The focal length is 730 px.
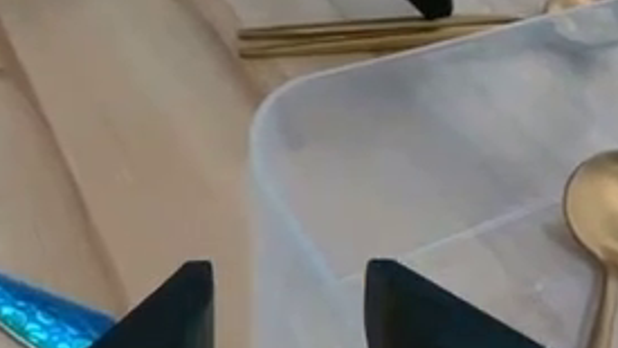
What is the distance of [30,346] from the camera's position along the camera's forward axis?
0.190 m

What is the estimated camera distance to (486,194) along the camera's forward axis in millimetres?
262

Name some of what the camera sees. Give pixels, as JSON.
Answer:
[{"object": "clear plastic container", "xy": [484, 147]}]

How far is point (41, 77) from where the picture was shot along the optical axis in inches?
10.35

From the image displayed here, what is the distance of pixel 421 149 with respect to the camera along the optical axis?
0.890 ft

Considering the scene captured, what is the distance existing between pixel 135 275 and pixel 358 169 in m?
0.088

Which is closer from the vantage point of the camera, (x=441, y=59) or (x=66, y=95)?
(x=66, y=95)

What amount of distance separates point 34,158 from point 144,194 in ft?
0.131

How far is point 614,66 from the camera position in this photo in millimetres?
327

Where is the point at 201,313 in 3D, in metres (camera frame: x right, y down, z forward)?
(-0.013, 0.016, 0.085)

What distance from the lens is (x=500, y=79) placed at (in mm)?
307

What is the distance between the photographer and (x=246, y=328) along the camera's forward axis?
208mm

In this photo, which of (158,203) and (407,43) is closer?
(158,203)

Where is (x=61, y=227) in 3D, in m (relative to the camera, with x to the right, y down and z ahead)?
(-0.077, 0.017, 0.219)

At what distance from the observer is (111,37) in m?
0.285

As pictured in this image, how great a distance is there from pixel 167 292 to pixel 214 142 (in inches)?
6.62

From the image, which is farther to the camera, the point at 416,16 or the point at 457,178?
the point at 416,16

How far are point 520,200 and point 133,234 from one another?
13.3cm
